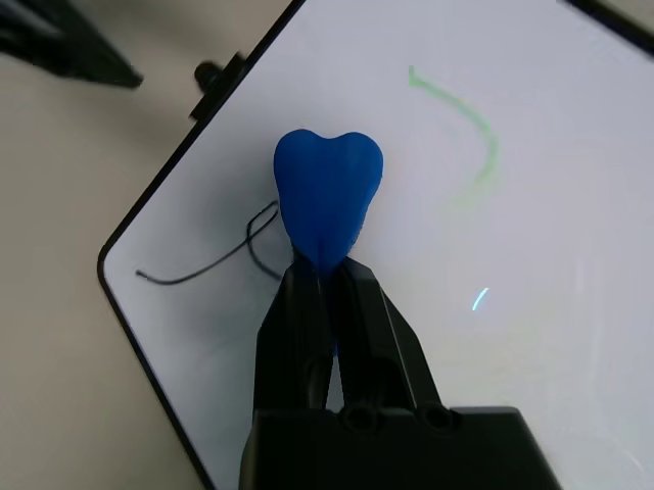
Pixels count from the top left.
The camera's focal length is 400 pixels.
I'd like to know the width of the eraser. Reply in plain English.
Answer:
I'd say 27 mm.
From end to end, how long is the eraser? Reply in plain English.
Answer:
I'd guess 41 mm.
